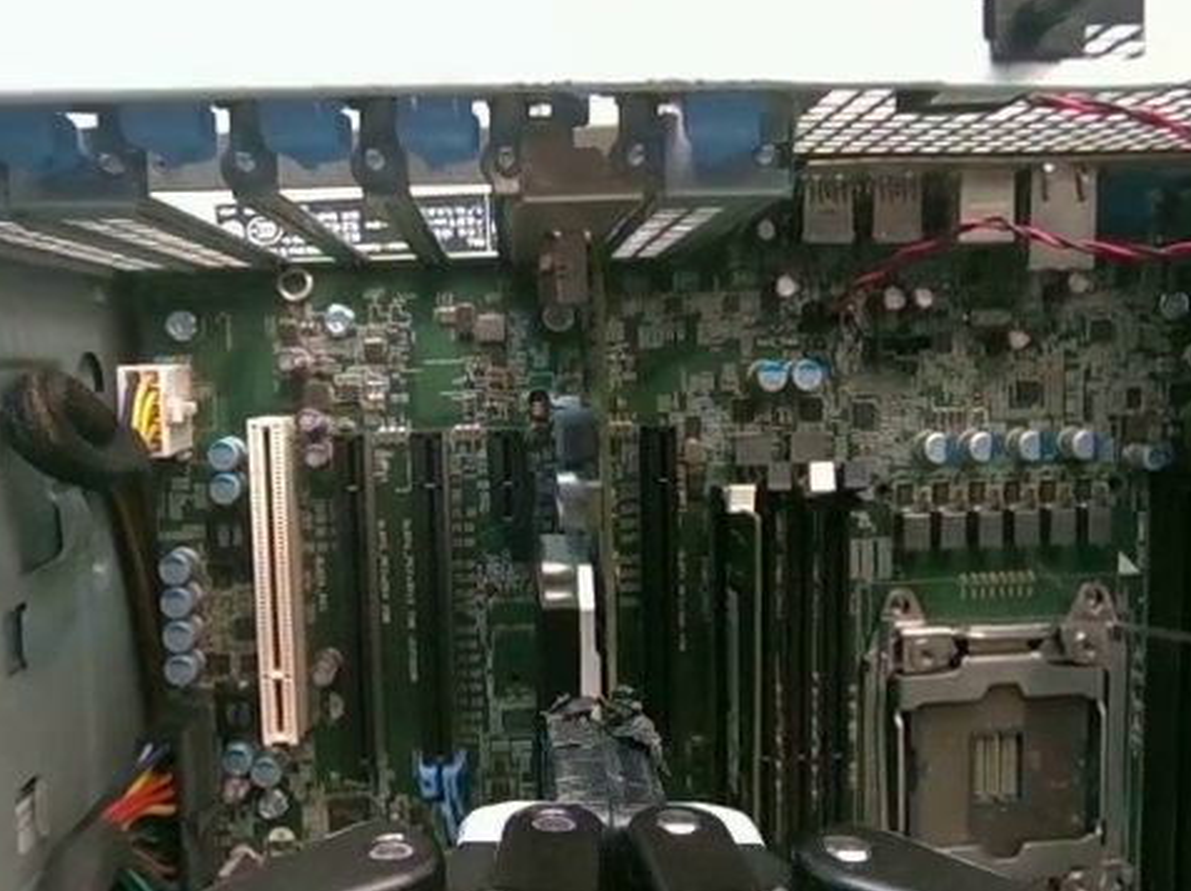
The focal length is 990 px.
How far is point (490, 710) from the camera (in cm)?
27.1
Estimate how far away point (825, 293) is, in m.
0.266
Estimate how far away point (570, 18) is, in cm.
11.3
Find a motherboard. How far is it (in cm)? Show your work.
Location: (797, 495)
Endpoints: (159, 501), (1148, 553)
Span in pixels = sqrt((1148 - 159)^2 + (553 - 501)^2) = 990 px
Physical span ≈ 27.4 cm
Distance = focal length * physical span / span in pixels = 990 * 27.4 / 990 = 27.4 cm
